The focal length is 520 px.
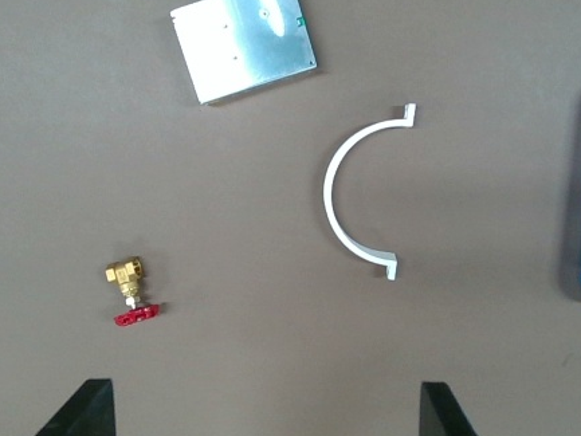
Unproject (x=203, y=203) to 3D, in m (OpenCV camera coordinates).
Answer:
(-0.101, -0.017, 0.610)

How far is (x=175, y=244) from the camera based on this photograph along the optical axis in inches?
24.35

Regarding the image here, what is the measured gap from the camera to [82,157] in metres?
0.60

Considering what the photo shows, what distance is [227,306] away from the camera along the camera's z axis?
24.85 inches

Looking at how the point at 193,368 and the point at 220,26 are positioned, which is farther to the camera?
the point at 193,368

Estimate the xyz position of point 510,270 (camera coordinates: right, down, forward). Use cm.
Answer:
(26.5, 6.3, 62.0)

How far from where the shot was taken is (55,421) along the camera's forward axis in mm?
126

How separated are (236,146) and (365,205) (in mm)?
164

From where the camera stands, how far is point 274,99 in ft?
1.93

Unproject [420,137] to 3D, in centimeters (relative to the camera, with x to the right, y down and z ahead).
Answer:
(15.0, -9.2, 59.3)

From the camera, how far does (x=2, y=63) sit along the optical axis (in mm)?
584

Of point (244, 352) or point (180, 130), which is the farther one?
point (244, 352)

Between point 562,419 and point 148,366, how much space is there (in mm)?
528

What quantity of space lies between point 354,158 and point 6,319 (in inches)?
18.28

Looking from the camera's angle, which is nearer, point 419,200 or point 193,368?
point 419,200

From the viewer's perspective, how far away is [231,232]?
61.6cm

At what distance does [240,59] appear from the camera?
0.55m

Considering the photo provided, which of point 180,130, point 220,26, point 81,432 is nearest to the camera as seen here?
point 81,432

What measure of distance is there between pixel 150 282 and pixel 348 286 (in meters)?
0.24

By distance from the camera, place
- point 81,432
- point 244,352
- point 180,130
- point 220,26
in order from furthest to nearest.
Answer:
point 244,352 → point 180,130 → point 220,26 → point 81,432

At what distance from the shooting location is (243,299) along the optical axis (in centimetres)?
63.0

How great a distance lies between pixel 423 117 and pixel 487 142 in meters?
0.08

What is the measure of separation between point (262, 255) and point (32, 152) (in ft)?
0.95
